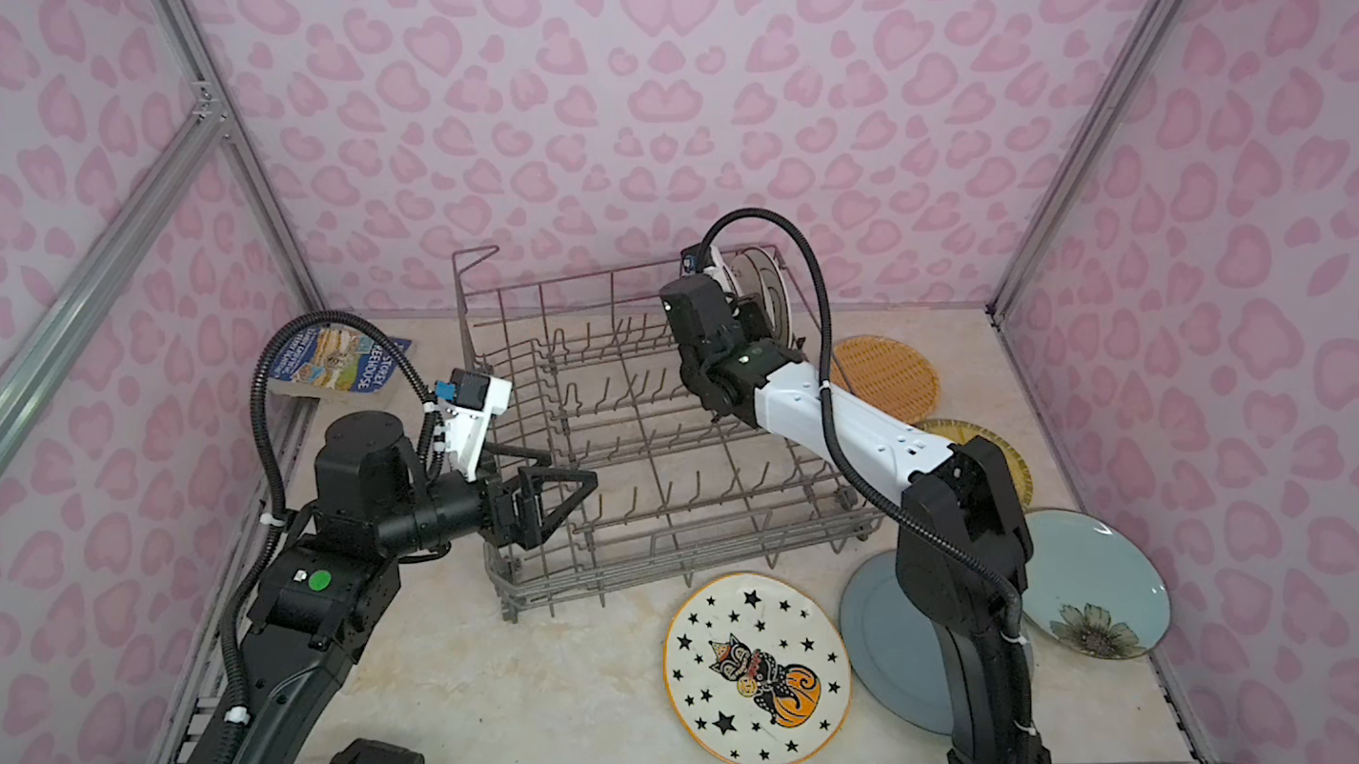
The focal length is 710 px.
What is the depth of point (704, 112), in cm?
99.6
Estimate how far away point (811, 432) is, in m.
0.639
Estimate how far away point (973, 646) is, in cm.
57.5
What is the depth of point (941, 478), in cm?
56.1
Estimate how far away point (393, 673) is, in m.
0.854
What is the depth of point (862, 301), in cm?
126.2
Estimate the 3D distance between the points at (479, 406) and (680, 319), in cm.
24.1
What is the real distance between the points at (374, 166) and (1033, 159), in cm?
96.8
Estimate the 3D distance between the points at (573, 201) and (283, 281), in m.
0.493
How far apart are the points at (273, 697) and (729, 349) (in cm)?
49.0
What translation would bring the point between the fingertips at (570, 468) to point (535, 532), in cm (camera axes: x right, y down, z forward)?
-2.2, 4.0, -9.0
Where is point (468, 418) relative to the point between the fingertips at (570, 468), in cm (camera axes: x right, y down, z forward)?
-8.2, -5.1, -6.5
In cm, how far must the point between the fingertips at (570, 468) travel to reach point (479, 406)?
11.7
